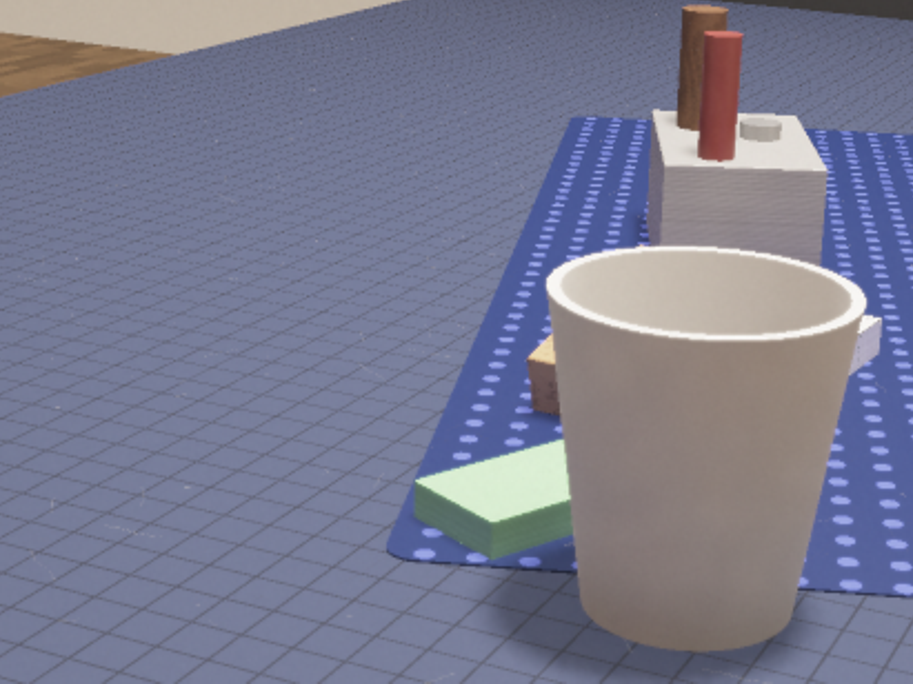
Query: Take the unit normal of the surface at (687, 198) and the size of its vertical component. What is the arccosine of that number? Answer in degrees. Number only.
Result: 90
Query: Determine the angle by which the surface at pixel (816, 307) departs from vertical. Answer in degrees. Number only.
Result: 8
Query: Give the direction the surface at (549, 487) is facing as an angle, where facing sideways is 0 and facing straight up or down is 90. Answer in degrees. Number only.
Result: 90
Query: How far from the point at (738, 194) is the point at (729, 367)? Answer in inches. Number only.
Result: 11.7
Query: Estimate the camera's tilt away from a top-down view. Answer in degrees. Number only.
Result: 71
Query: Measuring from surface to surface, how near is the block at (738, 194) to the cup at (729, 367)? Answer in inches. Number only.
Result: 8.8
